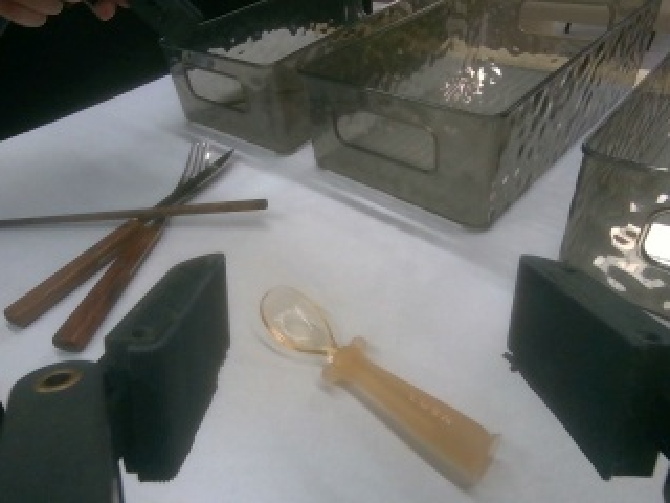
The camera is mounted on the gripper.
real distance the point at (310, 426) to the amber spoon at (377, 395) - 3 cm
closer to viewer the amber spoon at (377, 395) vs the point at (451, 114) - The amber spoon at (377, 395)
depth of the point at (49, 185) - 39 cm
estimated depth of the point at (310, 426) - 20 cm
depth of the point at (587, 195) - 21 cm
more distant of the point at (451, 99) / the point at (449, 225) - The point at (451, 99)
